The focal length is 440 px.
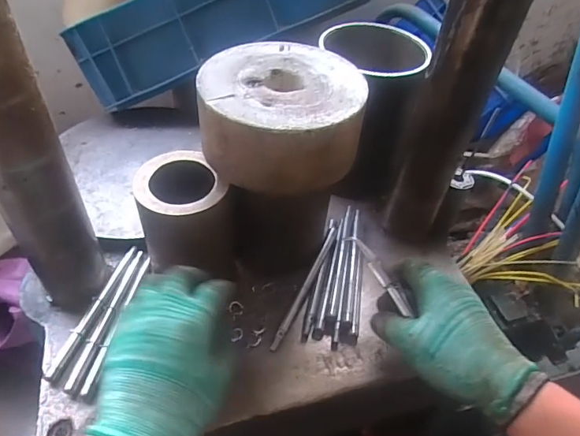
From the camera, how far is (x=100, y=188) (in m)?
0.558

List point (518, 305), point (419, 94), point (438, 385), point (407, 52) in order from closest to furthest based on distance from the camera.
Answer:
point (438, 385) < point (419, 94) < point (407, 52) < point (518, 305)

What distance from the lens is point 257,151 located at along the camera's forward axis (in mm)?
350

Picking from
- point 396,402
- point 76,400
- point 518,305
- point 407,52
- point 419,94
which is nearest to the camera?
point 76,400

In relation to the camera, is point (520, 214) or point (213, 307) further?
point (520, 214)

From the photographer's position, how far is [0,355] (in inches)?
31.70

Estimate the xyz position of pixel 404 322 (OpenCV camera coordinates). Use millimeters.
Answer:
(95, 87, 369)

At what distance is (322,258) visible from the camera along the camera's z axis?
1.682ft

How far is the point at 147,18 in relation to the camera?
23.51 inches

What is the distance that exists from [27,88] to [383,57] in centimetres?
40.5

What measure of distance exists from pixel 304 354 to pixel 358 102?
24.9 centimetres

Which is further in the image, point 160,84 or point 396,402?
point 396,402

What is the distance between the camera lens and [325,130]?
347 mm

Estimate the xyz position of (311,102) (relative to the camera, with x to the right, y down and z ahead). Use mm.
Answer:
(18, -95, 366)

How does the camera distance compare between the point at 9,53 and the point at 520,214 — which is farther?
the point at 520,214

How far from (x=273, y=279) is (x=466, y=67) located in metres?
0.288

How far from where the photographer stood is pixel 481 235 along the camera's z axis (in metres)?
0.638

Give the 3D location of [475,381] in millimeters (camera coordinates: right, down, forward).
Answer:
(135, 119, 324)

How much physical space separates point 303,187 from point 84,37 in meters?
0.415

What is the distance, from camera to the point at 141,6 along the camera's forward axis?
1.933 feet

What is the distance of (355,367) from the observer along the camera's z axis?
1.449 feet

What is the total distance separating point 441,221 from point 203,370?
13.61 inches

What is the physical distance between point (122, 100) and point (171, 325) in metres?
0.414
